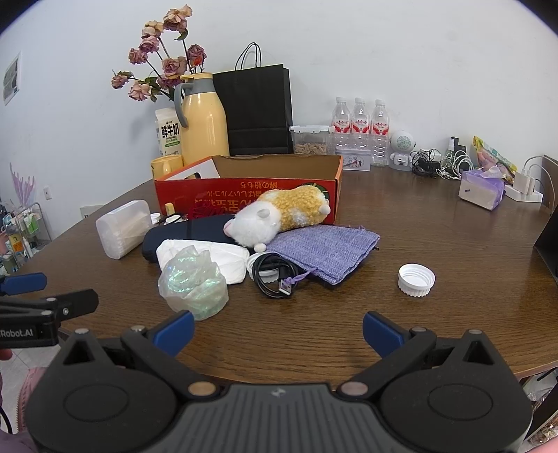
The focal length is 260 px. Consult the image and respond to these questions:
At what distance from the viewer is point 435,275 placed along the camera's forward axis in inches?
10.51

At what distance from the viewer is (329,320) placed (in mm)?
224

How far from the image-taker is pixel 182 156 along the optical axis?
0.681 m

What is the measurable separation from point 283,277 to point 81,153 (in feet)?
4.553

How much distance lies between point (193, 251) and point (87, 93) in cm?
130.2

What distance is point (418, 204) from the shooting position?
47.1 centimetres

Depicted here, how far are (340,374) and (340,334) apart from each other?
0.132 feet

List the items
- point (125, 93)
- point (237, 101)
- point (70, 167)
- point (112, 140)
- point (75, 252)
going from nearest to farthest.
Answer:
point (75, 252) → point (237, 101) → point (125, 93) → point (112, 140) → point (70, 167)

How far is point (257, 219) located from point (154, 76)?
37.01 inches

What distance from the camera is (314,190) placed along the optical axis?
329mm

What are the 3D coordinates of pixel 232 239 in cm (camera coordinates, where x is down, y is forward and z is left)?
(-1.5, 32.0, 5.9)

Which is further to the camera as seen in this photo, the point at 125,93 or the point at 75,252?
the point at 125,93

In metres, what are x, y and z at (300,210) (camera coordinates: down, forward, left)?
(-0.052, 0.324, -0.026)

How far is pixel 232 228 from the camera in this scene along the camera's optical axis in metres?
0.306

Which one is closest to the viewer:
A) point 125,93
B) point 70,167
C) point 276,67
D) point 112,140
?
point 276,67

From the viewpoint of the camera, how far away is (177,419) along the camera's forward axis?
1.72 inches

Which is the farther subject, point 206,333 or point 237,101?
point 237,101

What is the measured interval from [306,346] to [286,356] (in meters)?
0.019

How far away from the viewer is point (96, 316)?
0.230 meters

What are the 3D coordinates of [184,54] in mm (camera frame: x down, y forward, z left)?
(-737, 712, 356)

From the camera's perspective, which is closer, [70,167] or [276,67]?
[276,67]

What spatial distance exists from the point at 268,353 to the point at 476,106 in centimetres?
101.3

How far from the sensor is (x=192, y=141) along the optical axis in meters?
0.637
